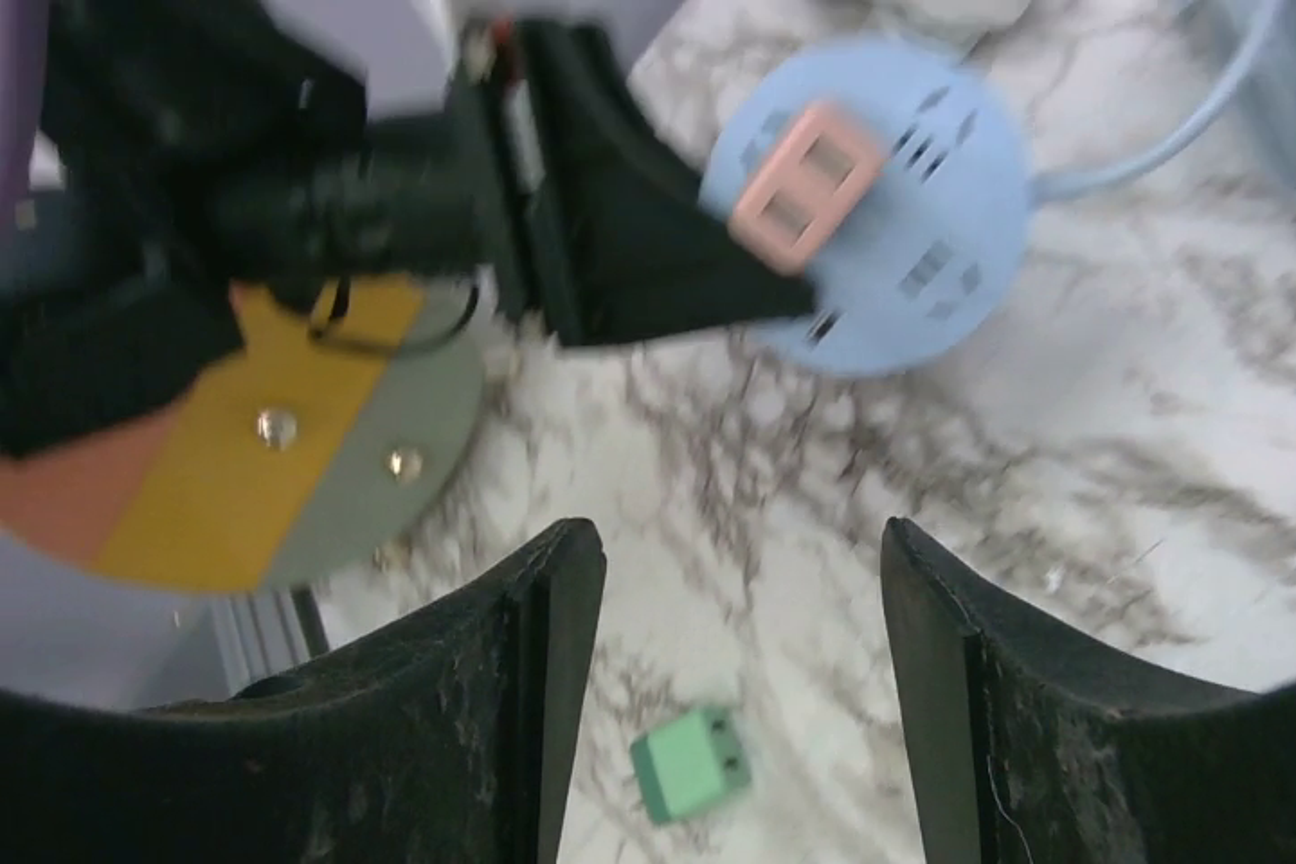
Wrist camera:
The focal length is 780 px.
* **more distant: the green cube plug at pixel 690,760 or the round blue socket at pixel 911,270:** the green cube plug
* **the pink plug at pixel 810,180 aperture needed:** 2.7 centimeters
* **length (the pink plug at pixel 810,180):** 4.2 centimeters
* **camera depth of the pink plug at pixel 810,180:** 20.7 centimeters
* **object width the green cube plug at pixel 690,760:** 4.9 centimeters
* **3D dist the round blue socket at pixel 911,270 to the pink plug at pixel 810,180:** 6.4 centimeters
